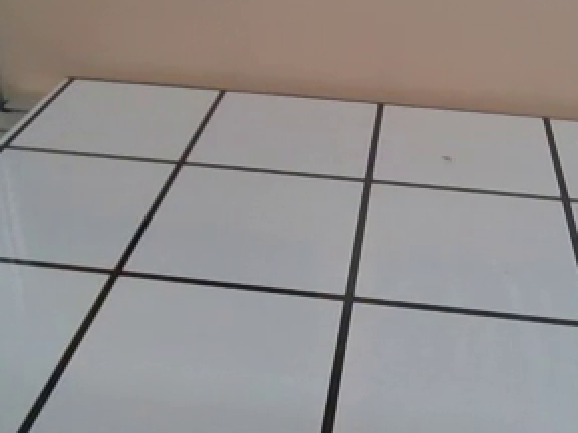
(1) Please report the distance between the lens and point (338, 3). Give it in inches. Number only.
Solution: 18.8
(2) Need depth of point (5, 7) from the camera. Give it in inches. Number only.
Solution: 20.1
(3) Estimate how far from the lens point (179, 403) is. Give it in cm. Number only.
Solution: 27.6
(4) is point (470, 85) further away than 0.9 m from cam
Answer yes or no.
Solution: no
